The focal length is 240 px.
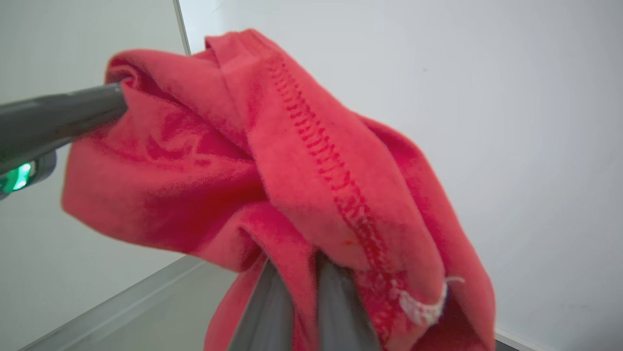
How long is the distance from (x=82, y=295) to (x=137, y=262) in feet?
0.47

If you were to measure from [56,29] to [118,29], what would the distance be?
0.12m

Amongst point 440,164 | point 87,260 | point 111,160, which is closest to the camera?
point 111,160

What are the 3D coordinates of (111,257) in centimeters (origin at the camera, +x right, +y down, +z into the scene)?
(-53.1, 16.7, 62.3)

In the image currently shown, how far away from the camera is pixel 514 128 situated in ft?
1.24

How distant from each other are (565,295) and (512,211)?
7.40 inches

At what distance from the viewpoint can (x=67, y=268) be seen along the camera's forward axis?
1.824 feet

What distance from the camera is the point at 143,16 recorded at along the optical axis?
584 mm

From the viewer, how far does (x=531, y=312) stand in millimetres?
471

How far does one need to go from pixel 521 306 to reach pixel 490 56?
498mm

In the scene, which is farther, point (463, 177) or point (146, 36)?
point (146, 36)

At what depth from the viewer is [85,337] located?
597mm

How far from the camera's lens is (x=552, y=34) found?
0.30 m

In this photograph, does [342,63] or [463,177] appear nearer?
[463,177]

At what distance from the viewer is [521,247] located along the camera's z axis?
0.44m

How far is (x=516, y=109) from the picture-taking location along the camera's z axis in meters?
0.36

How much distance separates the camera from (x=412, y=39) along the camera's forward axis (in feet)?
1.41

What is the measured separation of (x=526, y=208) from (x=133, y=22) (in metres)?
0.96

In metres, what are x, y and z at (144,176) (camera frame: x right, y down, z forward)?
(-0.058, -0.006, 0.082)

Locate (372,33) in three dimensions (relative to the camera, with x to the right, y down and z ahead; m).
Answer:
(0.126, -0.326, 0.475)

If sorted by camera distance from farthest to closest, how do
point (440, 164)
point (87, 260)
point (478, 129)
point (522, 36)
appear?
1. point (87, 260)
2. point (440, 164)
3. point (478, 129)
4. point (522, 36)

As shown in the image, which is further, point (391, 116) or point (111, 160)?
point (391, 116)

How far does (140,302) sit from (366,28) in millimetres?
920
